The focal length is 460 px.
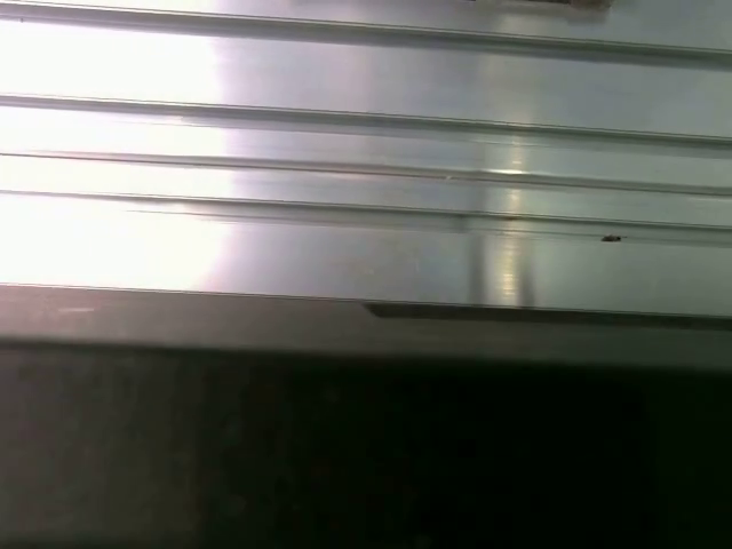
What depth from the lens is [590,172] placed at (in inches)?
7.98

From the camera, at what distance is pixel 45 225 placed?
0.649ft

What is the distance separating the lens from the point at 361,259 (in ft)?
0.67

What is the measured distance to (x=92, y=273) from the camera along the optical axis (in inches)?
7.84

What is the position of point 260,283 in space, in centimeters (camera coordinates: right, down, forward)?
(-4.6, 0.2, 20.3)

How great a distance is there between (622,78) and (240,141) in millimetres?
170

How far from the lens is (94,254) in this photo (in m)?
0.20

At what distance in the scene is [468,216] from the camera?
0.674ft

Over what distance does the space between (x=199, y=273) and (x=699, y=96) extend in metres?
0.24

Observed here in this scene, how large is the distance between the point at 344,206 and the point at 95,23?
0.13 m

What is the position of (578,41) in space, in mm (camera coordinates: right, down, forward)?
(94, -104, 197)

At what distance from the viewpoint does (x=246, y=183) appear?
0.20 metres

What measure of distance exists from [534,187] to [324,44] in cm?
11.2

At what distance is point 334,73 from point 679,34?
0.15 meters

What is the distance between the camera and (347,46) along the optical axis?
19.5 cm

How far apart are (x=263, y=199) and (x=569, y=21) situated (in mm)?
155

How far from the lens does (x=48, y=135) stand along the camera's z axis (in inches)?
7.61

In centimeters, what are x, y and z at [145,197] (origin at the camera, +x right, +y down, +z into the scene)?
(-9.6, -3.6, 20.0)
